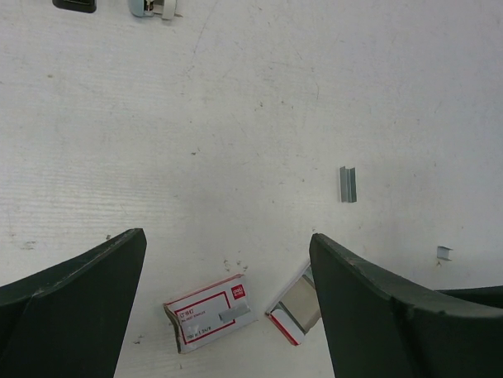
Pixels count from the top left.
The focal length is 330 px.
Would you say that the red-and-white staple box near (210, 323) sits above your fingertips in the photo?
No.
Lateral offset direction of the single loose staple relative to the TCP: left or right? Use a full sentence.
The single loose staple lies to the gripper's right.
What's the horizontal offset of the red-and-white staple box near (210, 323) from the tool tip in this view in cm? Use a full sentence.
The lateral move that lines the hand up with the red-and-white staple box is 1.6 centimeters left.
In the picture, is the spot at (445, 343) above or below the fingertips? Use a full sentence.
The spot at (445, 343) appears below the fingertips in the picture.
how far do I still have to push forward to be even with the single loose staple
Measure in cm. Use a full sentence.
For the fingertips to be even with the single loose staple, the arm must advance 10.7 centimeters.
